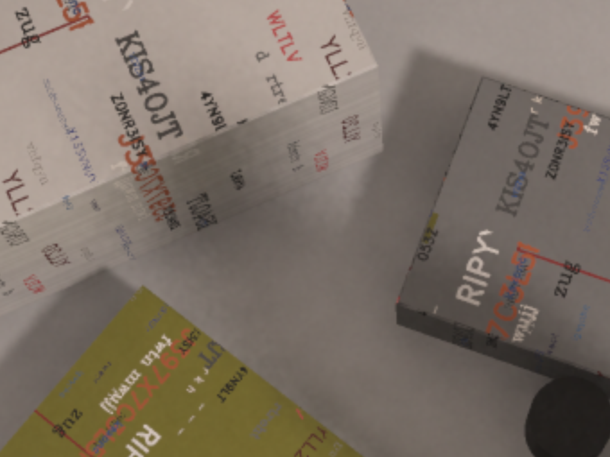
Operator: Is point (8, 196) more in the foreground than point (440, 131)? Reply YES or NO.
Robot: YES.
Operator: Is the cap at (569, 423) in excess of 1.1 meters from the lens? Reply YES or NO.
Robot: NO.
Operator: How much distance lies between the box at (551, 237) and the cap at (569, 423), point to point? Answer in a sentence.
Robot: My estimate is 0.058 meters.
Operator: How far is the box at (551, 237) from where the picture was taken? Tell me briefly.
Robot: 0.503 meters, roughly.
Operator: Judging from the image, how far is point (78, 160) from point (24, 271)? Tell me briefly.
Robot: 0.052 meters or so.
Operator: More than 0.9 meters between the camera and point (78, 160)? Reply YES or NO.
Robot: NO.
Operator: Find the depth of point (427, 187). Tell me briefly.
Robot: About 0.539 meters from the camera.
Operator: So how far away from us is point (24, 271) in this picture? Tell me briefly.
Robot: Estimated at 0.507 meters.
